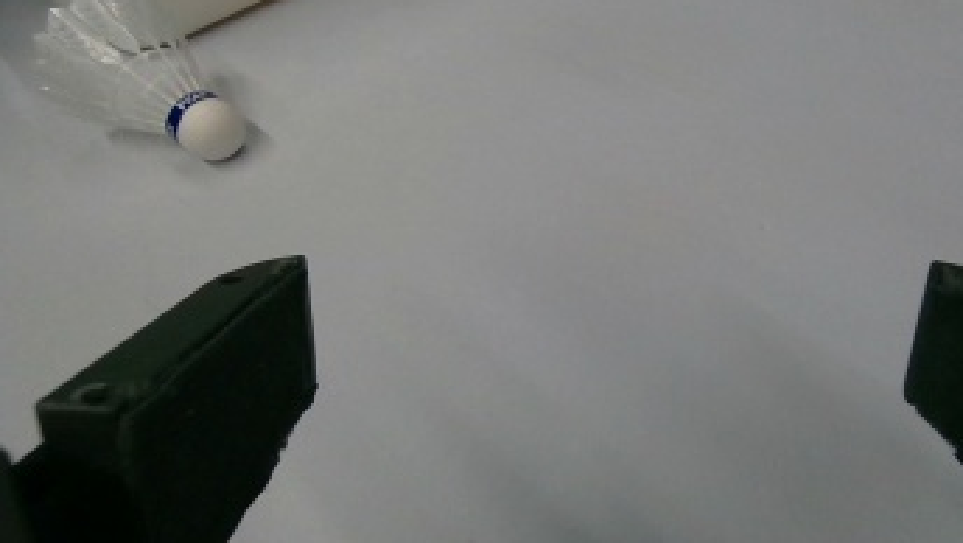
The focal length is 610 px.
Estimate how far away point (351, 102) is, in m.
0.279
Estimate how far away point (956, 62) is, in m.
0.255
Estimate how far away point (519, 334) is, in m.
0.182
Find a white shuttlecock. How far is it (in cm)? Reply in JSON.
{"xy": [118, 68], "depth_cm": 24.4}
